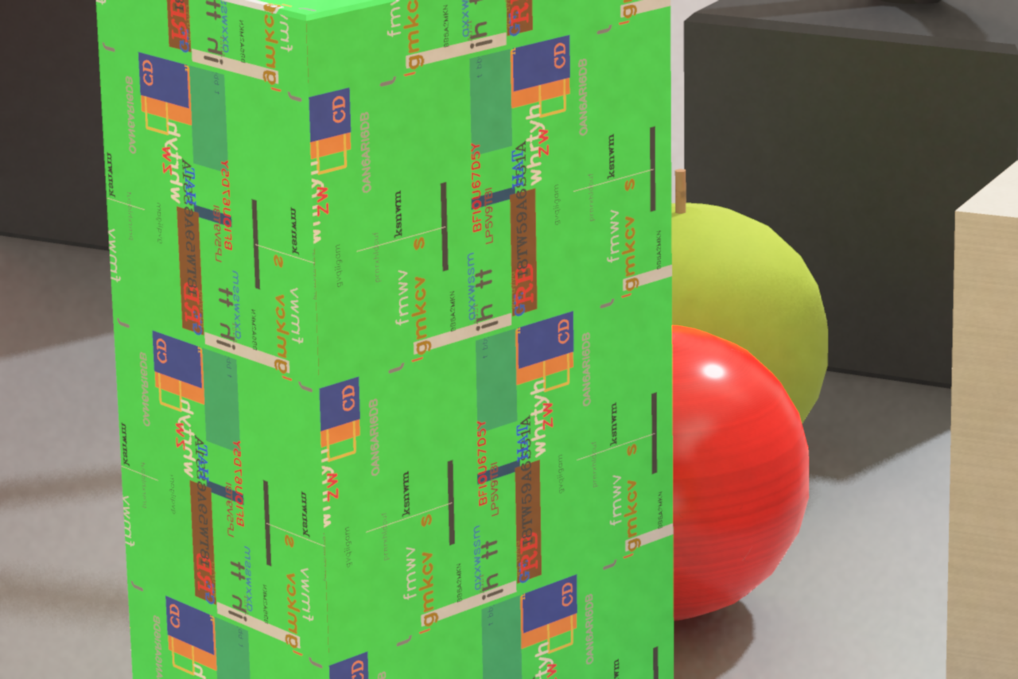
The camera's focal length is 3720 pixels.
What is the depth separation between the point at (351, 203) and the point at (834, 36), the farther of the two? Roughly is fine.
27 cm
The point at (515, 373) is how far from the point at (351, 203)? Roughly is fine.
6 cm
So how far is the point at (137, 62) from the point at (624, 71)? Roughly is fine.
9 cm
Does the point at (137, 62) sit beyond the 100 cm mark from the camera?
no
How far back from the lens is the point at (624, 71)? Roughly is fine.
70 cm
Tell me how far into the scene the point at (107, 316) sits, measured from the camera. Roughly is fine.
101 cm
